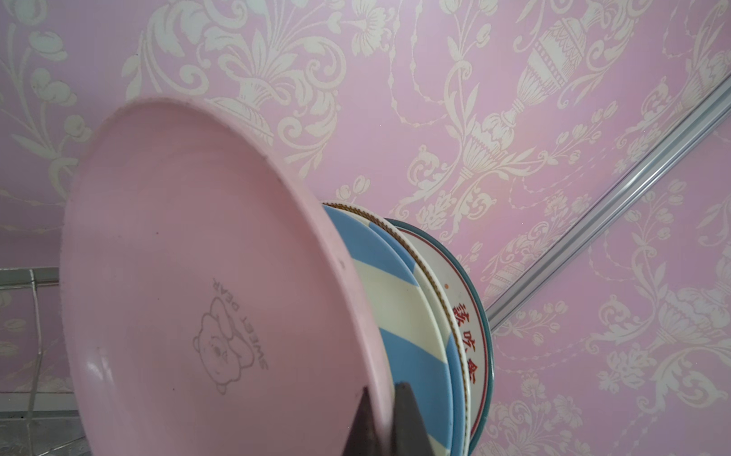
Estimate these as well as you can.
Between the spot at <244, 377> and the spot at <129, 355>, the one more in the foreground is the spot at <244, 377>.
Along the camera's viewing axis, the spot at <355, 182> is 38.1 cm out.
Measured from the camera, the spot at <621, 63> is 39.0 cm away.
Relative to the camera, the spot at <319, 176> is deeper than the spot at <172, 433> by 19.8 cm.
